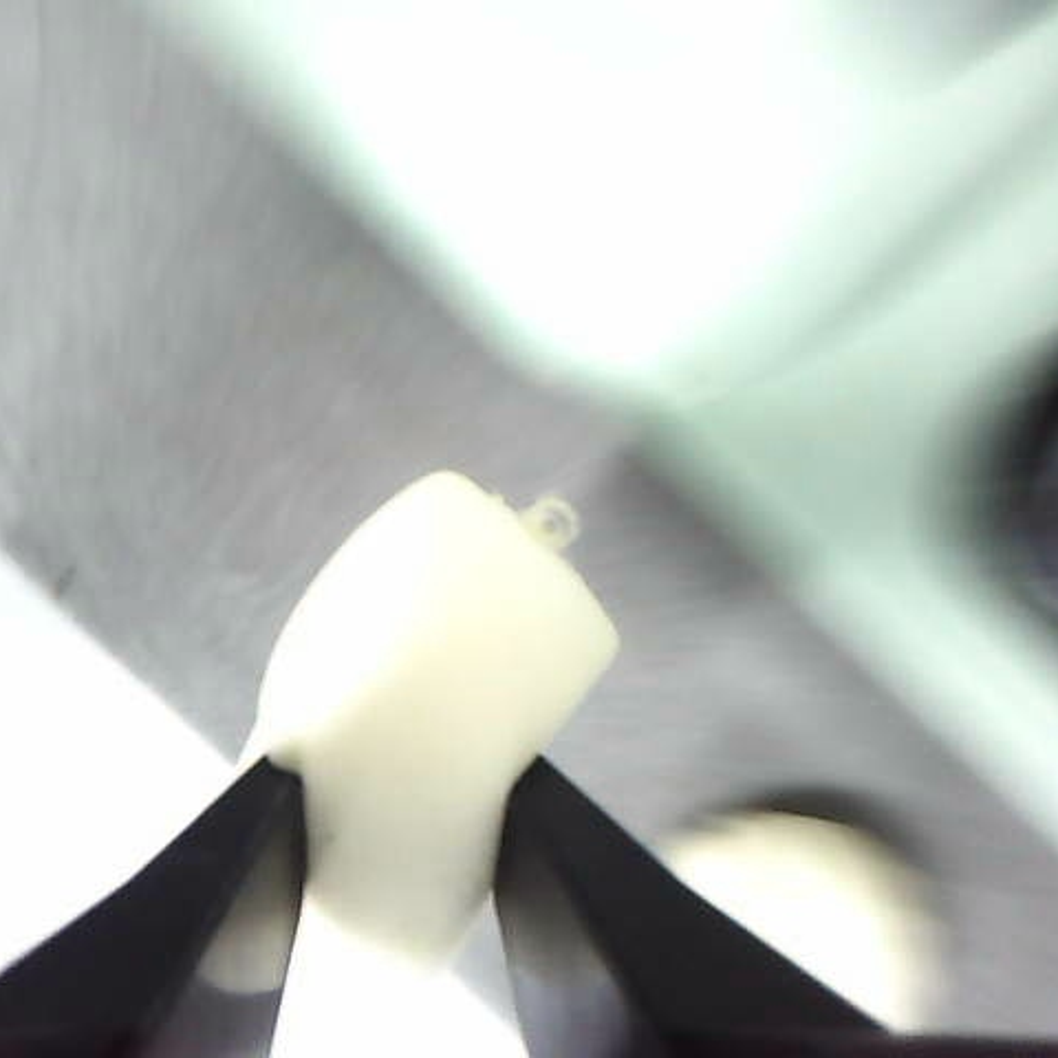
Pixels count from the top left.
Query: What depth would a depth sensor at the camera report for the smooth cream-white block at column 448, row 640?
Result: 104 mm.
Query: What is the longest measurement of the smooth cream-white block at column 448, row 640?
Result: 49 mm.
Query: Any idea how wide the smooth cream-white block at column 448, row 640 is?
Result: 34 mm.
